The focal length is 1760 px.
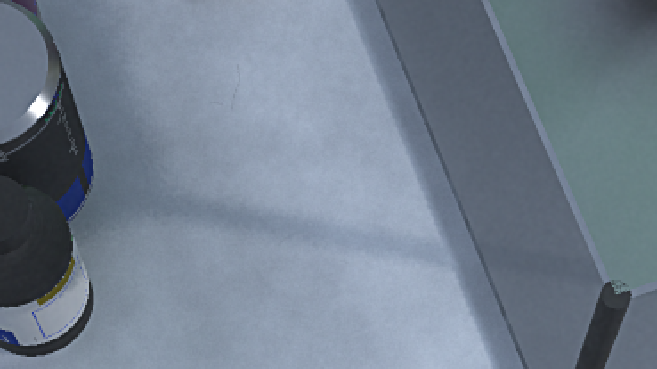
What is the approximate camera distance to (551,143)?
62.8cm

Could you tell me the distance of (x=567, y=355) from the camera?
793 mm

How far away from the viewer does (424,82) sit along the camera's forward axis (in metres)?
0.852

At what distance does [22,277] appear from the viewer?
0.737 m

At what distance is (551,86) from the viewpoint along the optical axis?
0.637m
